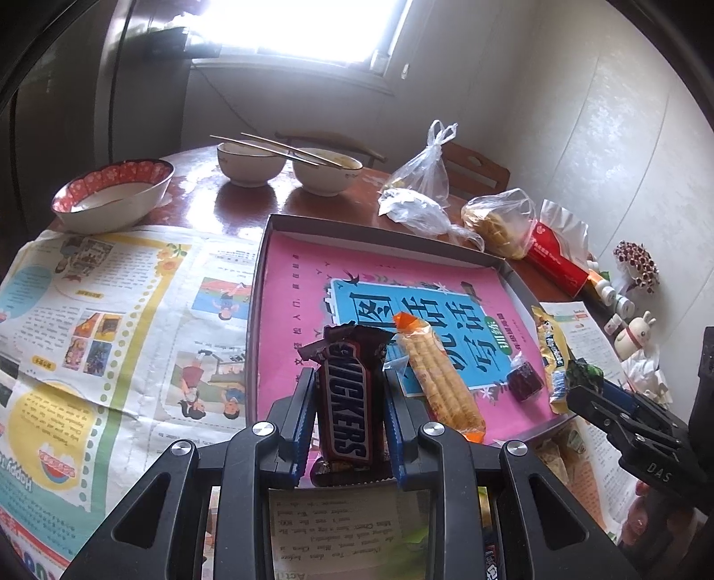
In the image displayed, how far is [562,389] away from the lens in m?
0.190

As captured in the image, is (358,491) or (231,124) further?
(231,124)

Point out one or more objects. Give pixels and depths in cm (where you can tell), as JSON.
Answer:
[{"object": "rice cracker pack", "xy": [440, 384], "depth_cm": 14.8}, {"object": "shallow tray", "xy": [263, 286]}, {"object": "chocolate bar", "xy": [347, 402], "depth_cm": 9.9}, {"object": "small sweet", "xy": [525, 378], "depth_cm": 18.8}]

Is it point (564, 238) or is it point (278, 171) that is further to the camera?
point (564, 238)

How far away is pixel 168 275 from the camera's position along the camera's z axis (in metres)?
0.200

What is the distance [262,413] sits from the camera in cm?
13.8

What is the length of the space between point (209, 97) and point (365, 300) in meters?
1.230

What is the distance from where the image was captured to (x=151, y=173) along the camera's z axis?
268mm

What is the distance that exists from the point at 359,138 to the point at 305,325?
3.944 ft

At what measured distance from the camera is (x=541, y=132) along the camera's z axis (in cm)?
84.9

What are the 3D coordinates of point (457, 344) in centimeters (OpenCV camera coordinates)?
(9.2, 3.4, 22.7)

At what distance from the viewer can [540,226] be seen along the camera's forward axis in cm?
46.5

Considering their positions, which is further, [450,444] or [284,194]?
[284,194]

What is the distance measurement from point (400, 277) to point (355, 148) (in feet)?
3.436

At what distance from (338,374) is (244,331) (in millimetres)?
110

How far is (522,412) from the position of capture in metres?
0.189

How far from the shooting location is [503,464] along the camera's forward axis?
60 millimetres

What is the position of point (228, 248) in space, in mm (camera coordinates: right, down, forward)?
(-122, -57, 251)
